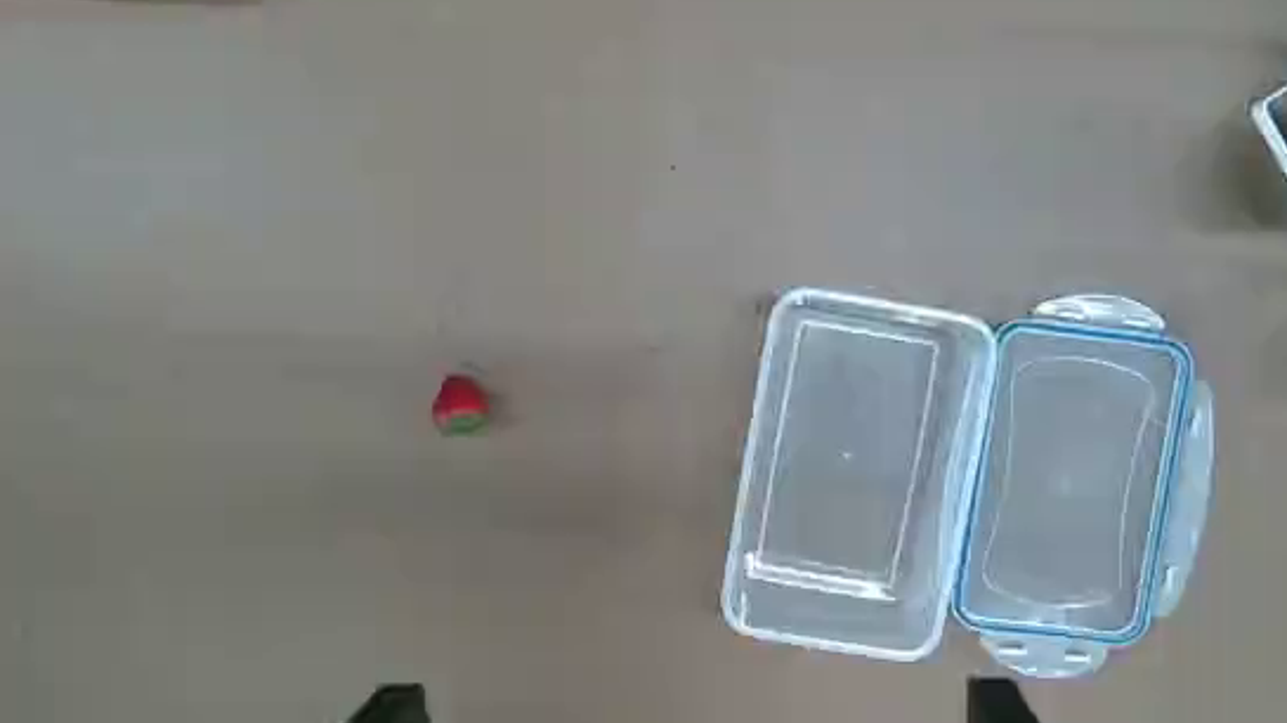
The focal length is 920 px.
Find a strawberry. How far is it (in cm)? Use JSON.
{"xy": [464, 405], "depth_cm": 56.0}
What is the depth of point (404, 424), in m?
0.583
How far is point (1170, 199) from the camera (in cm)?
56.8
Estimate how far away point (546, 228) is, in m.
0.570
